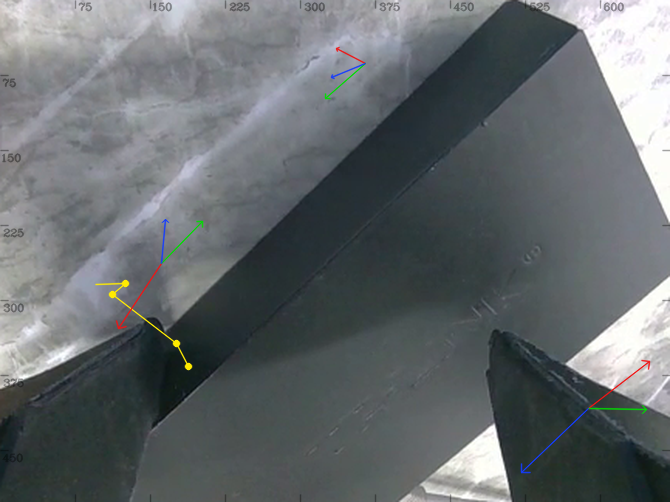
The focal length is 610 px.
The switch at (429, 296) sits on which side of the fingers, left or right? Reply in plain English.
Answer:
For the switch at (429, 296), it's right.
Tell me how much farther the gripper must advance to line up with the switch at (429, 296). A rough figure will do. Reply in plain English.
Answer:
The switch at (429, 296): 8 mm.
